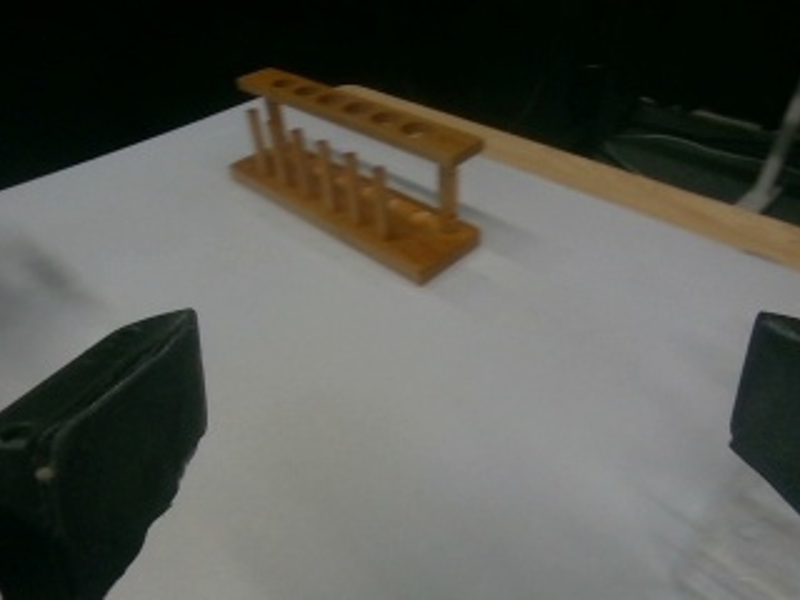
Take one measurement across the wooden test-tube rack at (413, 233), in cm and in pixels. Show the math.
True size: about 10.2 cm
Edge pixels: (333, 234), (377, 104)
Apparent size = sqrt((377 - 333)^2 + (234 - 104)^2) = 137 px
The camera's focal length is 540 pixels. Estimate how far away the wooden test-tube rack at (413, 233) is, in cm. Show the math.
Distance = focal length * true size / apparent size = 540 * 10.2 / 137 = 40.2 cm
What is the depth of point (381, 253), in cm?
39.2
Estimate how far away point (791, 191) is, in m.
1.599
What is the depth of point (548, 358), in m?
0.324
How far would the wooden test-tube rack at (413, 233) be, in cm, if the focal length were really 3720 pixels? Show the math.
Distance = focal length * true size / apparent size = 3720 * 10.2 / 137 = 277.0 cm
